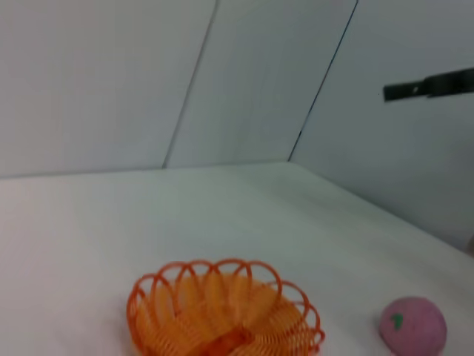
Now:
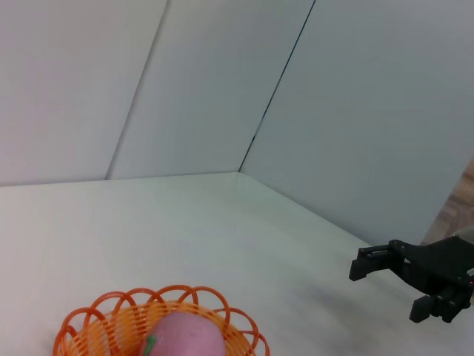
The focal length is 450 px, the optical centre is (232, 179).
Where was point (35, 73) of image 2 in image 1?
[101, 69]
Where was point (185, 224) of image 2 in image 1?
[237, 209]
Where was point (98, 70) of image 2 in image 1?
[156, 65]
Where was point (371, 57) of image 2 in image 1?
[421, 42]
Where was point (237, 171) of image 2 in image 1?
[286, 161]
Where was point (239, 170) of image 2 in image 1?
[289, 160]
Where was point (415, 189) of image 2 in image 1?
[468, 175]
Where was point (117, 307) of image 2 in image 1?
[179, 275]
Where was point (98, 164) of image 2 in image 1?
[156, 153]
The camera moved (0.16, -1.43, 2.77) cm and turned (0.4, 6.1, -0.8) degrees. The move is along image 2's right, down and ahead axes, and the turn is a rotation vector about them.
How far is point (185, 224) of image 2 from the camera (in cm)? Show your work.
Match in image 1: (237, 209)
Lens distortion: small
Without the rotation = (237, 209) rotated by (-0.4, -6.1, 0.8) degrees = (189, 212)
Shift in y = 212 - 224 = -12 px
Pixels from centre = 212 - 179 = 33 px
Depth = (focal length * move down - pixels from centre * move ahead) / shift = (450 * (-1.43) - 33 * 2.77) / (-12) = (-643.5 - 91.41) / (-12) = -734.91 / (-12) = 61.2 cm
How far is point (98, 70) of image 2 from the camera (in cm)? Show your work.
Match in image 1: (156, 65)
Lens distortion: small
Without the rotation = (156, 65) rotated by (-0.4, -6.1, 0.8) degrees = (107, 64)
Shift in x = 107 - 98 = 9 px, too small to triangulate
Depth by eye: about 52.1 cm
